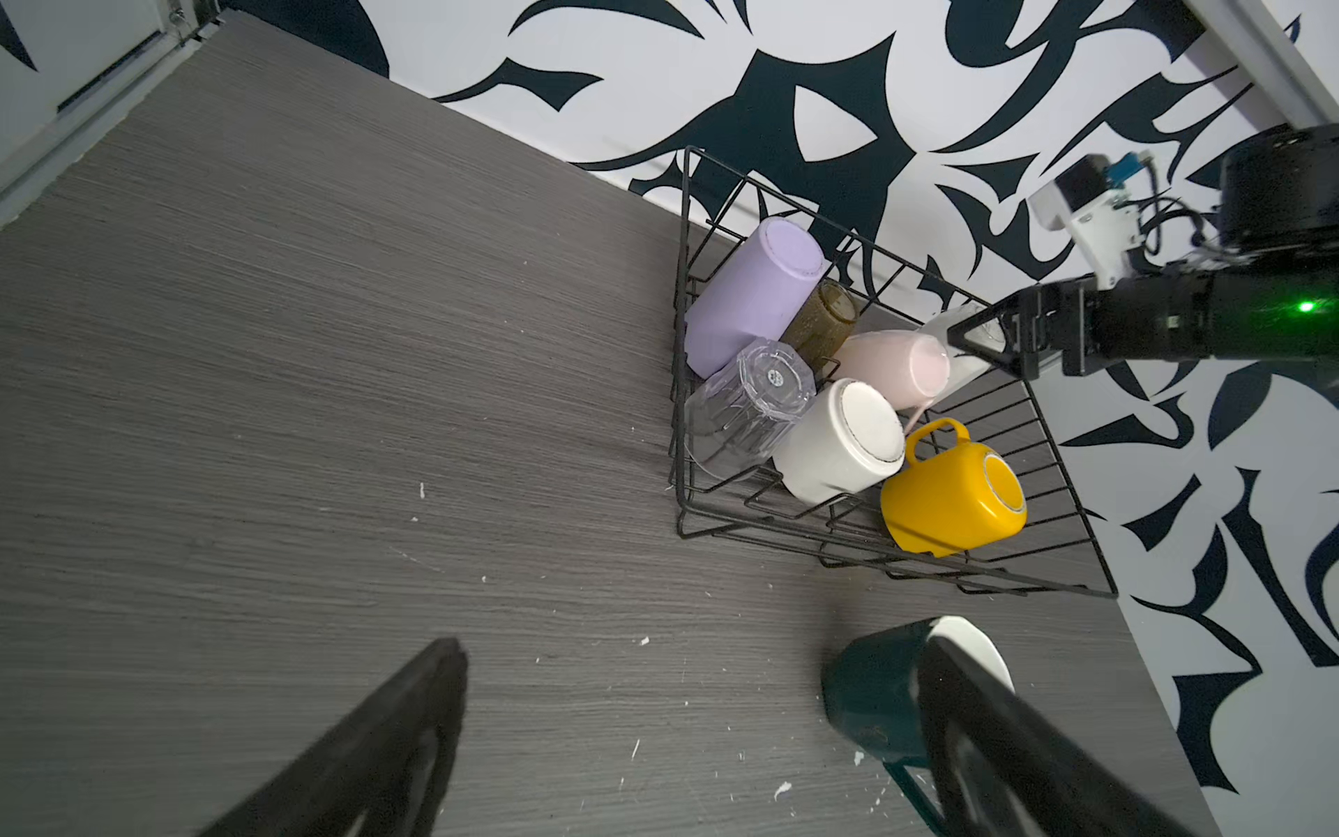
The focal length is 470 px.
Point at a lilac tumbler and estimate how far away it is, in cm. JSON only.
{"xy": [755, 294], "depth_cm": 36.3}
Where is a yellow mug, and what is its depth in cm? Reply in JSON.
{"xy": [955, 503], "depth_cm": 40.1}
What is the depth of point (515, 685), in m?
0.281
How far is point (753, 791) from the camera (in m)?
0.316
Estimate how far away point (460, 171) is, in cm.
44.7
